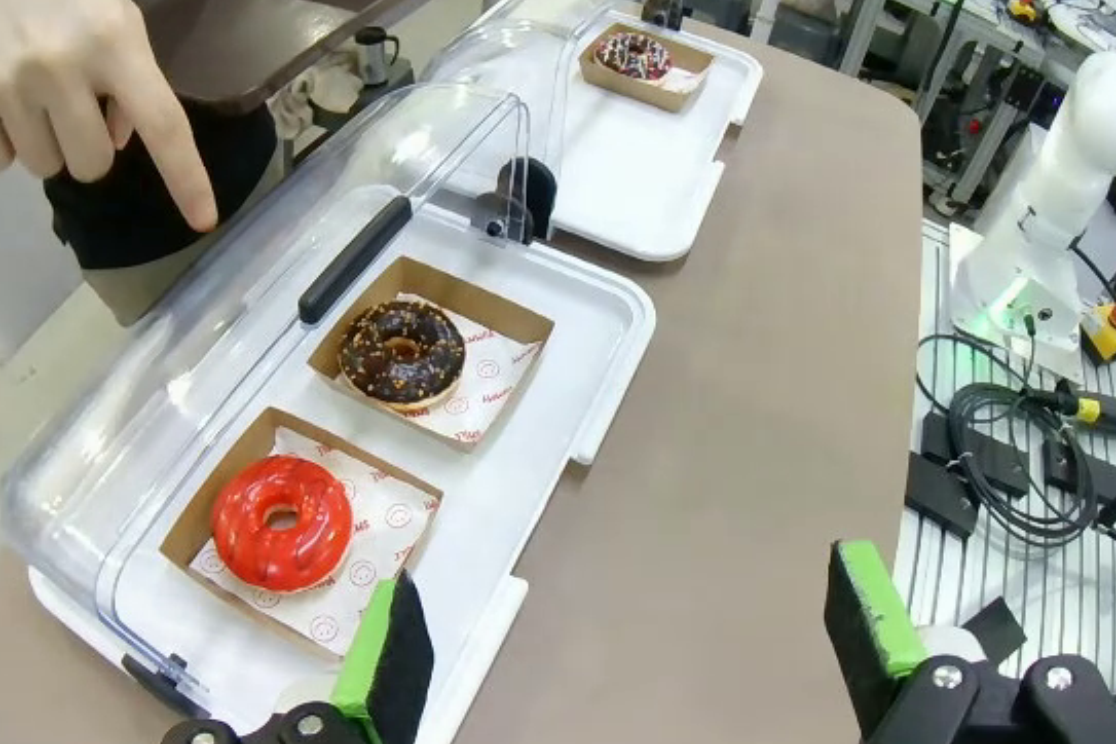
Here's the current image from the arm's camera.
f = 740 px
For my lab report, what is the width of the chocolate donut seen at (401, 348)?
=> Looks like 9.0cm.
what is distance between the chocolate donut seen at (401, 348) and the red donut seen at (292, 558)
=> 17.9cm or so.
